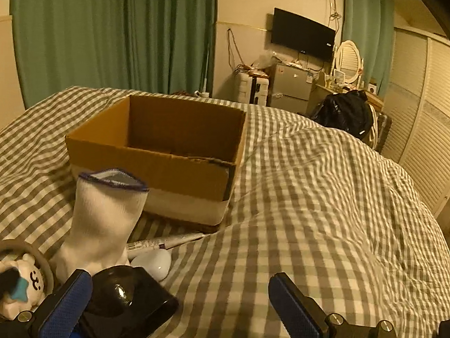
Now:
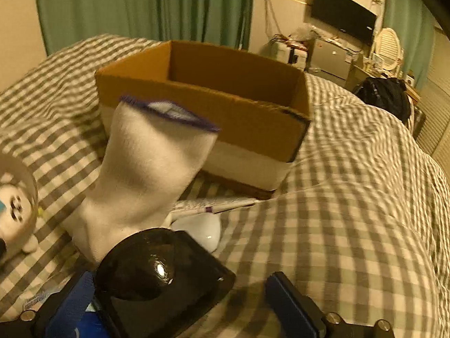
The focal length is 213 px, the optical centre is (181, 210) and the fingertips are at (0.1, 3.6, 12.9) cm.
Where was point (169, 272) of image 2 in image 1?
[129, 296]
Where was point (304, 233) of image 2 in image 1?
[233, 258]
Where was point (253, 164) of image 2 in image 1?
[196, 206]
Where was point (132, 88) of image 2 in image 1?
[93, 150]
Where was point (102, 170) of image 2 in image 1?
[73, 222]
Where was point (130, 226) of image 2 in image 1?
[94, 261]
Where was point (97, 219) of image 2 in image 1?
[72, 258]
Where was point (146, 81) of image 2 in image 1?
[103, 145]
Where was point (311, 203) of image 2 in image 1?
[243, 233]
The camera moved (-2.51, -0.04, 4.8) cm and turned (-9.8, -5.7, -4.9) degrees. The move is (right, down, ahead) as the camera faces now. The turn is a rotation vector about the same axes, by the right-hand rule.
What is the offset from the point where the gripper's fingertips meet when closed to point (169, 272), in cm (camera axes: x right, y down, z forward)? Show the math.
Same point in image 1: (129, 296)
Lens distortion: too large to triangulate
Estimated depth ≈ 10.1 cm
Right of the camera = (x − centre x) × depth / focal length = (169 − 181) × 10.1 / 213 = -0.6 cm
Down from the camera = (y − centre y) × depth / focal length = (272 − 210) × 10.1 / 213 = 2.9 cm
Offset = (right, down, depth) − fingertips = (-0.6, 2.9, 10.1) − (0.1, 3.6, 12.9) = (-0.7, -0.7, -2.8) cm
Is that point where the fingertips would close? maybe
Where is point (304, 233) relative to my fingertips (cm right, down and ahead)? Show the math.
Same point in image 1: (233, 258)
Lens distortion: too large to triangulate
Estimated depth ≈ 12.7 cm
Right of the camera ≈ 8.4 cm
Down from the camera ≈ 1.5 cm
Offset = (right, down, depth) − fingertips = (8.4, 1.5, 12.7) − (0.1, 3.6, 12.9) = (8.3, -2.1, -0.2) cm
Is that point where the fingertips would close? no
